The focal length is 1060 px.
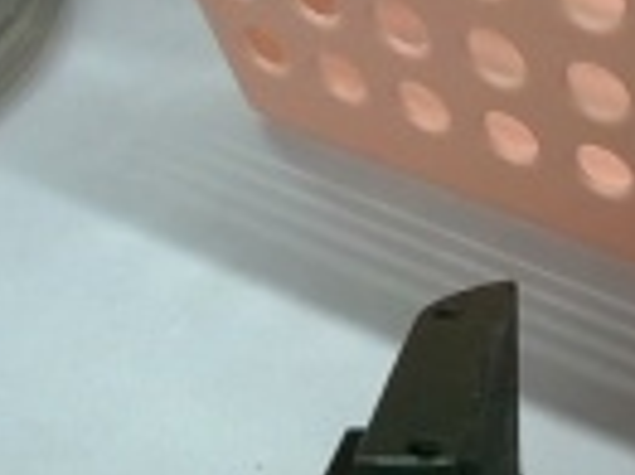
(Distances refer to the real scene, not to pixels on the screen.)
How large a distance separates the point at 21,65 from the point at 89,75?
1.4 centimetres

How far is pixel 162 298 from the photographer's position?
0.583ft

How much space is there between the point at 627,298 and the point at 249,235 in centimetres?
6.3

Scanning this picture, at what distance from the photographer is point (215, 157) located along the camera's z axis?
0.19 metres

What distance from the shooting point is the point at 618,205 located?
0.15m

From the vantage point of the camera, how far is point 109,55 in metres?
0.22

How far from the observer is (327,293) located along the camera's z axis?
170 millimetres

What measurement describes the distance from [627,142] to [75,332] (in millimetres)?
92

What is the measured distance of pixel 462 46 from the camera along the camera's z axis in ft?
0.46

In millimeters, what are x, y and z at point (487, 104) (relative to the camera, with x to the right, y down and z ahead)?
(24, -19, 147)

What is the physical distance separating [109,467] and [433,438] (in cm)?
9.7

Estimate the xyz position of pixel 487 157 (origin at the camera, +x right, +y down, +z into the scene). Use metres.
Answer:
(0.025, -0.012, 0.158)

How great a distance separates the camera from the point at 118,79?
0.699 feet

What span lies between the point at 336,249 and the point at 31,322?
0.05 metres

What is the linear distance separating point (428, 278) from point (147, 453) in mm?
48

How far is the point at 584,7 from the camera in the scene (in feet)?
0.40

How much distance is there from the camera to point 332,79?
0.17m

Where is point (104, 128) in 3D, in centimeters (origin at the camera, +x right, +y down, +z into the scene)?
(-3.6, -1.9, 20.6)
